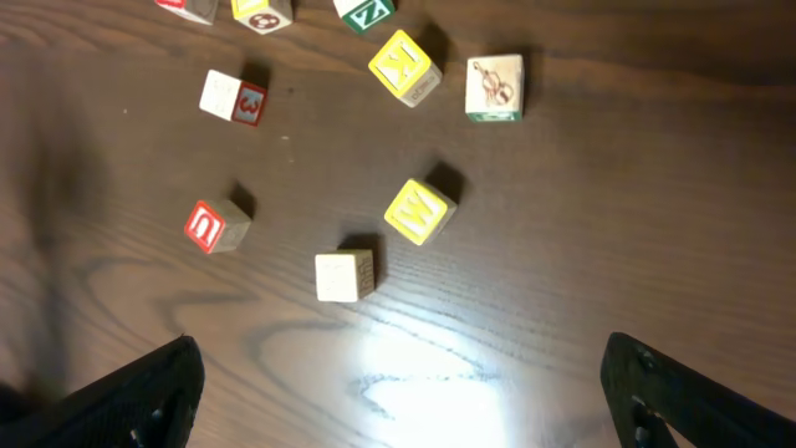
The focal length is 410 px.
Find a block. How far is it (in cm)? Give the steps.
Location: (402, 66)
Edge pixels: (383, 47), (429, 93)
Apparent size = sqrt((429 - 383)**2 + (93 - 47)**2) = 65 px
Actual size ~ 4.0 cm
Distance = focal length * actual size / apparent size = 410 * 4.0 / 65 = 25.2 cm
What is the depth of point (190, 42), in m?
0.328
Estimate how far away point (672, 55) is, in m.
0.218
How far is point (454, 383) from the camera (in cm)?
27.2
